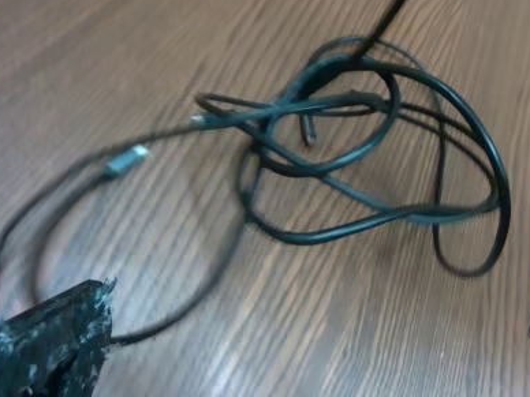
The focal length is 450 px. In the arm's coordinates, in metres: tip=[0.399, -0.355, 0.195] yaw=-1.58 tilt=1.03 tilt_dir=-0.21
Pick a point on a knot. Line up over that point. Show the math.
Knot: pixel (346, 139)
Spot straight below the gripper: (220, 374)
Error right in the picture ≈ 0.080 m
Error up in the picture ≈ 0.179 m
Picture right, in the arm's axes = (cos(yaw), sin(yaw)) = (cos(-1.58), sin(-1.58)) = (-0.009, -1.000)
Picture up, in the arm's axes = (-sin(yaw), cos(yaw)) = (1.000, -0.009)
Move = error right × picture right + error up × picture up = 0.080 × (-0.009, -1.000) + 0.179 × (1.000, -0.009) = (0.178, -0.082) m
New position = tip + move = (0.399, -0.355) + (0.178, -0.082) = (0.577, -0.437) m
Distance to move = √(0.178² + (-0.082)²) = 0.196 m
Lined up to begin with (within 0.02 m)? 0.196 ≥ 0.02, so no
